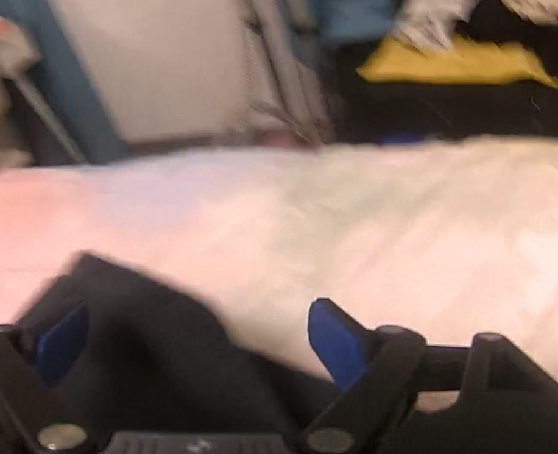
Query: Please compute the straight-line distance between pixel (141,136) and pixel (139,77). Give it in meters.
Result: 0.29 m
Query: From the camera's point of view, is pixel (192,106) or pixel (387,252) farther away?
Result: pixel (192,106)
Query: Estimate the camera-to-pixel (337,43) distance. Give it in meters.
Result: 0.98 m
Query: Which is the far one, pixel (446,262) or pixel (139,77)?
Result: pixel (139,77)
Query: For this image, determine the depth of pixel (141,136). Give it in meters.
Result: 1.82 m
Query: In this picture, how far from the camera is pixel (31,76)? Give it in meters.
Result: 1.52 m
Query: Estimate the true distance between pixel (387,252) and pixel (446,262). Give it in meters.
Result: 0.04 m
